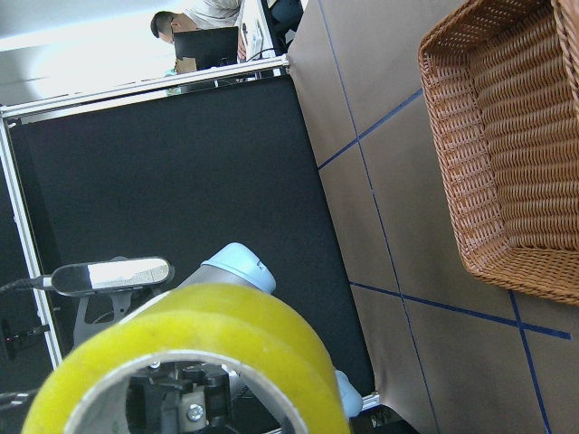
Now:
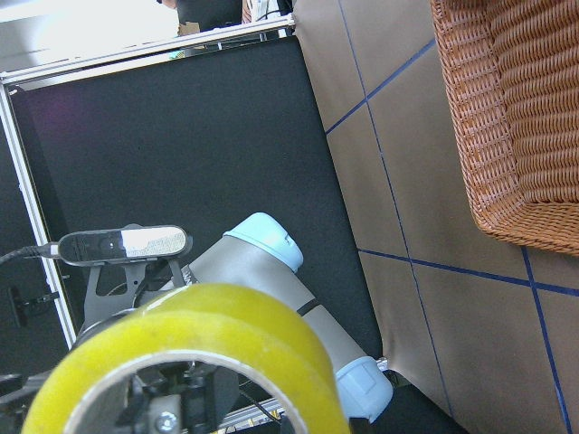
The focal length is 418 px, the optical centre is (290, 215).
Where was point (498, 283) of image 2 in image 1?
[487, 322]
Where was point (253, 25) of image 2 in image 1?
[249, 65]
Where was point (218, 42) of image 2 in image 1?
[215, 79]
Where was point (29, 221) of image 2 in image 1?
[23, 255]
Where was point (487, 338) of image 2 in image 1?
[477, 376]
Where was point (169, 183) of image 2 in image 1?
[164, 215]
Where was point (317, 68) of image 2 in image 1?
[310, 106]
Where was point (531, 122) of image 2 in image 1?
[514, 172]
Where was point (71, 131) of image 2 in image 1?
[67, 164]
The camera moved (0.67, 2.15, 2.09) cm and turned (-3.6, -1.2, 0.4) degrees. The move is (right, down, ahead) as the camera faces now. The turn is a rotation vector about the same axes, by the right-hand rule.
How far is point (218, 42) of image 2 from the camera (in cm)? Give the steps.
In image 1: (215, 79)
Lens distortion: small
Without the rotation = (215, 79) rotated by (3.6, 1.2, -0.4) degrees = (221, 50)
Disparity in y = 50 - 42 = 8 px, too small to triangulate
Estimated depth ≈ 134.5 cm
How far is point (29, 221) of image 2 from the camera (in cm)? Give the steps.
In image 1: (23, 255)
Lens distortion: small
Without the rotation = (23, 255) rotated by (3.6, 1.2, -0.4) degrees = (36, 230)
Disparity in y = 230 - 221 = 9 px, too small to triangulate
Estimated depth ≈ 127.6 cm
